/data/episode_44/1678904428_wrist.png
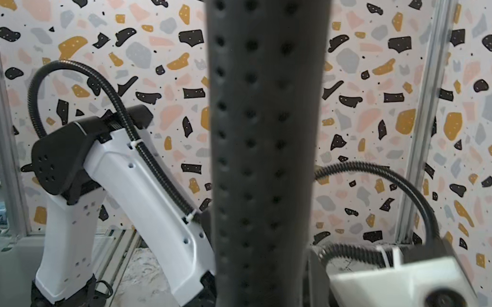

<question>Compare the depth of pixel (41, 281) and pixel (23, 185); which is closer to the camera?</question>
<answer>pixel (41, 281)</answer>
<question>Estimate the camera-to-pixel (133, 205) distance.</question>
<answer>roughly 0.335 m</answer>
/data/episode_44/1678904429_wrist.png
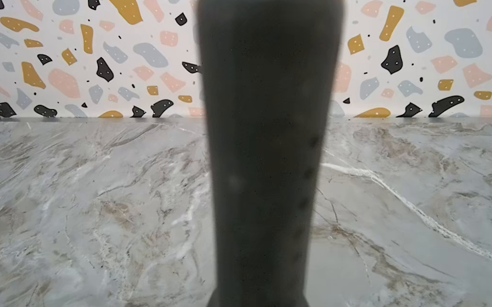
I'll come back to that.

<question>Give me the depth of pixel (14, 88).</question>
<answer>roughly 0.639 m</answer>
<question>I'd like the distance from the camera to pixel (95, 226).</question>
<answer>roughly 0.416 m</answer>
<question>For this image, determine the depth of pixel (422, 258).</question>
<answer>roughly 0.331 m</answer>
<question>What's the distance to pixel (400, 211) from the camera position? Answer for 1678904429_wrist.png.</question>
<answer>roughly 0.378 m</answer>
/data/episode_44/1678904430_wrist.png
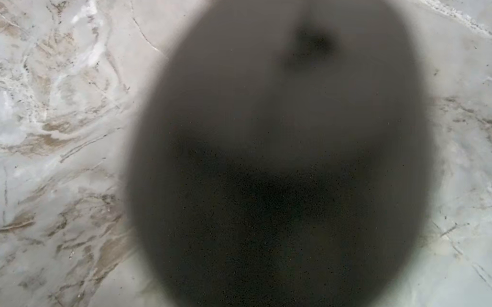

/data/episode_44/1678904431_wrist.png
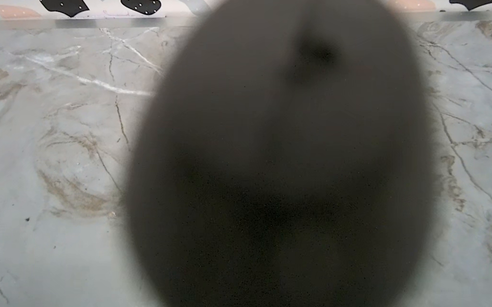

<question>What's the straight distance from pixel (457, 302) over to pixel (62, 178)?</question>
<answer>roughly 0.298 m</answer>
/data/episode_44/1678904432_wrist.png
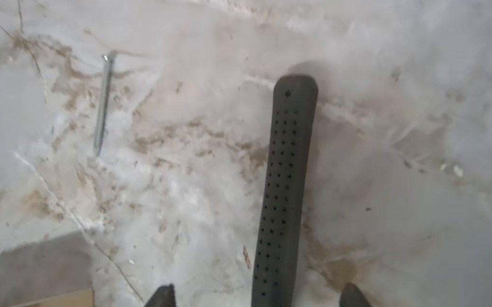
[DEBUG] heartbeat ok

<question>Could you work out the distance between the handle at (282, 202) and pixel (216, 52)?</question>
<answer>roughly 0.090 m</answer>
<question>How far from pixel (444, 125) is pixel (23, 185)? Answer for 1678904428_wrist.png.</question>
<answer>roughly 1.039 m</answer>
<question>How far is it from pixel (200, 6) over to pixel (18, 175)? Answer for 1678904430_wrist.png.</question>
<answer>roughly 0.203 m</answer>
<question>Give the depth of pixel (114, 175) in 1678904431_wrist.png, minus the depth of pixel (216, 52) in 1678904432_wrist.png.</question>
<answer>0.090 m</answer>
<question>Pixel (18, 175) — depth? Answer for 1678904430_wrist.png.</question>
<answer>roughly 0.274 m</answer>
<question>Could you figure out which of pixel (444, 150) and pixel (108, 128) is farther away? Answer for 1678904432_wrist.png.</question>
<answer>pixel (108, 128)</answer>
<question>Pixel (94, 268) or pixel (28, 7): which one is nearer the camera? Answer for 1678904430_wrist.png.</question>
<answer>pixel (94, 268)</answer>
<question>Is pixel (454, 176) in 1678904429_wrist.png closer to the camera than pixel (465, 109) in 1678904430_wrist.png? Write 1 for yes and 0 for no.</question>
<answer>0</answer>
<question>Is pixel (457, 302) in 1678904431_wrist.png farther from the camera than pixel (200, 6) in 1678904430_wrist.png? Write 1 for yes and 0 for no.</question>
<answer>0</answer>
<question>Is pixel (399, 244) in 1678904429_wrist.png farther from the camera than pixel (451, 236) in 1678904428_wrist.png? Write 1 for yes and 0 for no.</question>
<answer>0</answer>
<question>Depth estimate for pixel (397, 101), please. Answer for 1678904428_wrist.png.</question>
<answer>roughly 0.792 m</answer>
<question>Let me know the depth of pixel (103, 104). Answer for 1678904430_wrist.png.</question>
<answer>roughly 0.278 m</answer>
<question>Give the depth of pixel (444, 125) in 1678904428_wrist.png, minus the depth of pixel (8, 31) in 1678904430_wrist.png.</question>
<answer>0.443 m</answer>
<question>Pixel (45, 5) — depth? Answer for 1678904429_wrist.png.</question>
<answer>roughly 0.525 m</answer>
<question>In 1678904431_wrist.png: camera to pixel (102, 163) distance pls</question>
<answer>roughly 0.278 m</answer>
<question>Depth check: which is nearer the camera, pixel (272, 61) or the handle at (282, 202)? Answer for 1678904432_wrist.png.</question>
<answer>the handle at (282, 202)</answer>
